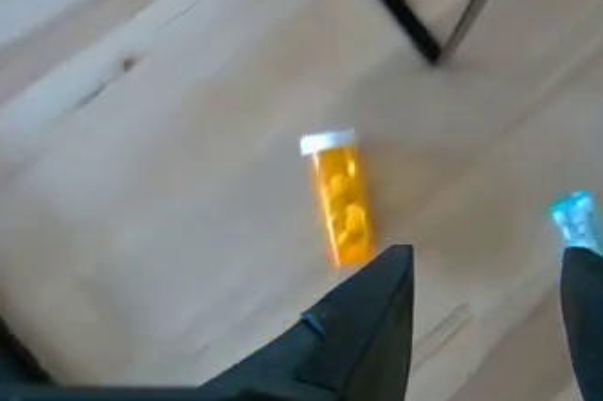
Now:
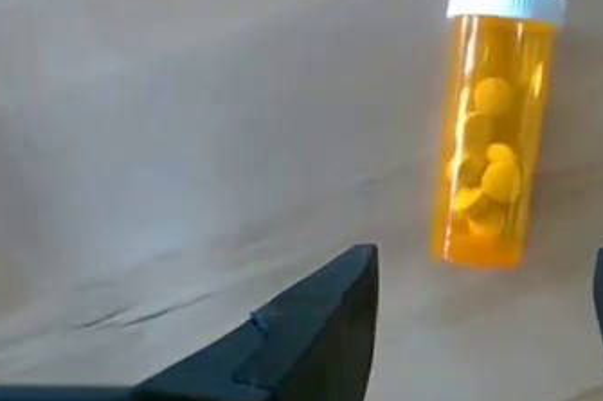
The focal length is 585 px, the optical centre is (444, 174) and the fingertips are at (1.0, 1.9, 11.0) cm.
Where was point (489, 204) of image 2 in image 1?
[353, 235]
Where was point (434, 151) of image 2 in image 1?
[321, 220]
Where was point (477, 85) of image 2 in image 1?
[329, 182]
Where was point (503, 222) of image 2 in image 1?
[363, 241]
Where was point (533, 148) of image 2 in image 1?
[366, 202]
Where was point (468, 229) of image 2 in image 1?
[348, 250]
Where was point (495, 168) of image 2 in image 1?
[351, 217]
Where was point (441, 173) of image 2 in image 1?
[327, 229]
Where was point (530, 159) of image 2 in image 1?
[366, 208]
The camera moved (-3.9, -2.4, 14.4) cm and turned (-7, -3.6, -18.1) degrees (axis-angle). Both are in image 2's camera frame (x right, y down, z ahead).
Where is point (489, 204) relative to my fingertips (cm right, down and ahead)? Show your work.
Same point in image 1: (353, 235)
Lens distortion: small
Without the rotation = (353, 235) rotated by (7, 3.6, 18.1) degrees = (387, 139)
Disparity in x = 387 - 489 = -102 px
Pixels from centre = 387 - 444 = -57 px
Depth = (focal length * move right - pixels from centre * move ahead) / disparity = (585 * (-3.9) - (-57) * 14.4) / (-102) = (-2281.5 - (-820.8)) / (-102) = -1460.7 / (-102) = 14.3 cm
Right of the camera = (x - centre x) * depth / focal length = (489 - 444) * 14.3 / 585 = 1.1 cm
Down from the camera = (y - centre y) * depth / focal length = (204 - 174) * 14.3 / 585 = 0.7 cm
Offset = (right, down, depth) - fingertips = (1.1, 0.7, 14.3) - (1.0, 1.9, 11.0) = (0.1, -1.2, 3.3) cm
Between the fingers? no
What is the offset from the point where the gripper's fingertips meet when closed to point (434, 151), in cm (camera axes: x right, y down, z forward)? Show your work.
Same point in image 1: (321, 220)
Lens distortion: small
Without the rotation = (321, 220) rotated by (7, 3.6, 18.1) degrees = (361, 115)
Disparity in x = 361 - 434 = -73 px
Pixels from centre = 361 - 444 = -83 px
Depth = (focal length * move right - pixels from centre * move ahead) / disparity = (585 * (-3.9) - (-83) * 14.4) / (-73) = (-2281.5 - (-1195.2)) / (-73) = -1086.3 / (-73) = 14.9 cm
Right of the camera = (x - centre x) * depth / focal length = (434 - 444) * 14.9 / 585 = -0.3 cm
Down from the camera = (y - centre y) * depth / focal length = (151 - 174) * 14.9 / 585 = -0.6 cm
Offset = (right, down, depth) - fingertips = (-0.3, -0.6, 14.9) - (1.0, 1.9, 11.0) = (-1.3, -2.5, 3.9) cm
Between the fingers? no
